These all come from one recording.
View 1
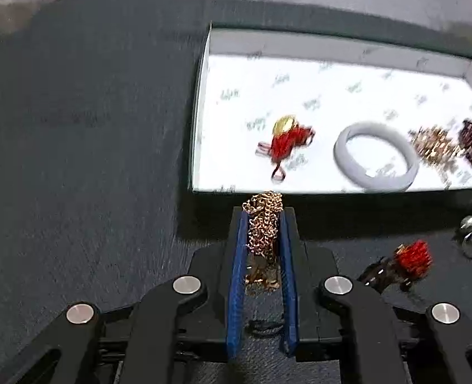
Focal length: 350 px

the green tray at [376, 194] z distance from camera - 18.5 cm
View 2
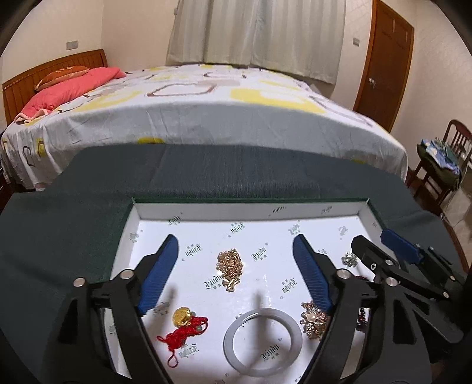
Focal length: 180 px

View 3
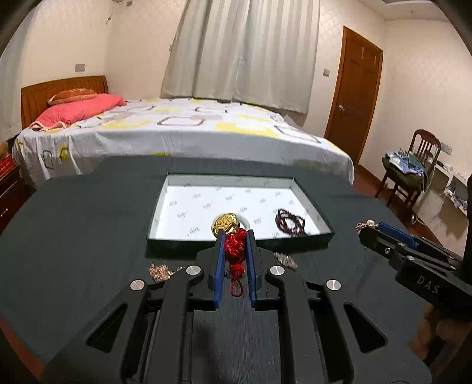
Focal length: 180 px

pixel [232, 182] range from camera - 44.4 cm
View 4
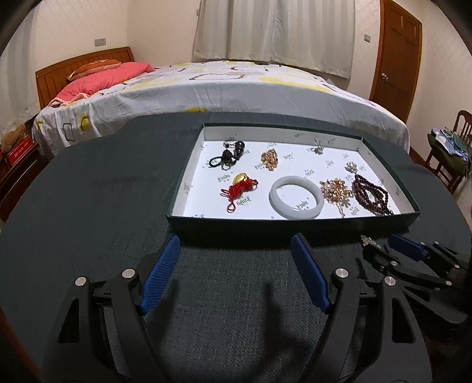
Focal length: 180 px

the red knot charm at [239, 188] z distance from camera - 21.6 cm
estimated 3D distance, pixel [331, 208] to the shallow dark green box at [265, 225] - 11.0 cm
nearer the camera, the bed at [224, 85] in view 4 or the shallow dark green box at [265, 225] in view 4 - the shallow dark green box
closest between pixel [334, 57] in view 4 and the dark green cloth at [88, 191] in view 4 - the dark green cloth at [88, 191] in view 4
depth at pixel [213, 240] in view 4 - 17.4 cm
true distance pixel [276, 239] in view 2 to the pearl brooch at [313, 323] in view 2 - 10.7 cm
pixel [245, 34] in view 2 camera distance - 114.8 cm
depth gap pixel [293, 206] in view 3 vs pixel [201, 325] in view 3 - 23.9 cm
